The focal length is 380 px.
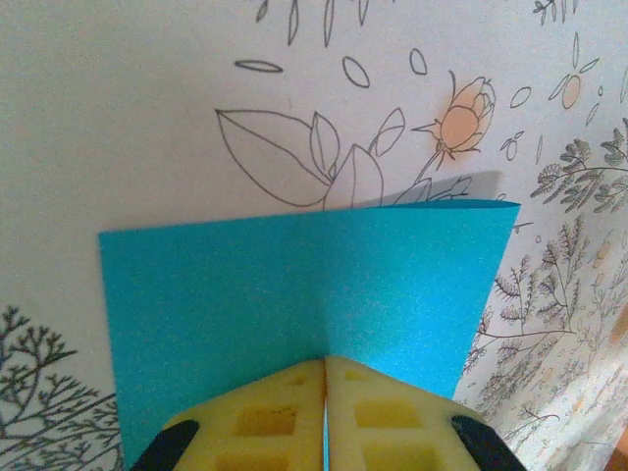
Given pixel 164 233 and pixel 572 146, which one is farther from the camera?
pixel 572 146

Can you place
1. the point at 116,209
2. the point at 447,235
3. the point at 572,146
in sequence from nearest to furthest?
1. the point at 116,209
2. the point at 447,235
3. the point at 572,146

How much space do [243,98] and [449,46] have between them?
0.047m

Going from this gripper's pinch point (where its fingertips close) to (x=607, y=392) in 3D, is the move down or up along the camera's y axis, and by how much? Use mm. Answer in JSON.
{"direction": "down", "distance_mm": 88}

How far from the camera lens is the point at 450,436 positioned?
0.058 meters

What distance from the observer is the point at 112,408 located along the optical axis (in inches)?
2.60

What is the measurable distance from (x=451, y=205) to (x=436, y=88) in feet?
0.094

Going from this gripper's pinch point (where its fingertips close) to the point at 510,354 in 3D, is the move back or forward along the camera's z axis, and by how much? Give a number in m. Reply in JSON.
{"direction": "forward", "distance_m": 0.064}

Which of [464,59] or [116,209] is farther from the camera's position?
[464,59]

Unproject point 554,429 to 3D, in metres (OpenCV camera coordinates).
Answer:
(0.155, 0.126, 0.246)

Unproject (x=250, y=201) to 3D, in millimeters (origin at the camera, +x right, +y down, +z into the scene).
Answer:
(-12, -6, 66)

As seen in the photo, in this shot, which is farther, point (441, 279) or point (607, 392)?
point (607, 392)

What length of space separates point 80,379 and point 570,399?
0.281 metres

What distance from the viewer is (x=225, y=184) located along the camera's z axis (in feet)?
0.206

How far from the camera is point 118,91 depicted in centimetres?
5.0

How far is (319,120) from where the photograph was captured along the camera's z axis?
0.068m

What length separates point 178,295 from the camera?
0.212 ft

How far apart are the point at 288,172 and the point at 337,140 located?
0.45 inches

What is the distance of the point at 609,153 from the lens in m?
0.141

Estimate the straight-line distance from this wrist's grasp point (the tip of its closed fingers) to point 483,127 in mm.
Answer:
73

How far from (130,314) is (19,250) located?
0.059 feet

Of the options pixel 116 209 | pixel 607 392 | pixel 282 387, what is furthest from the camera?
pixel 607 392

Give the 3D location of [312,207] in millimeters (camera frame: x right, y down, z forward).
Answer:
(-1, -6, 74)

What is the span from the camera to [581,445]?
317 millimetres

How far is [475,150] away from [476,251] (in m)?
0.027

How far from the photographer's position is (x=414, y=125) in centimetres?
8.1

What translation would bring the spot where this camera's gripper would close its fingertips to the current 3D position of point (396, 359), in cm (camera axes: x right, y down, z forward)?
(2.0, 0.0, 1.1)
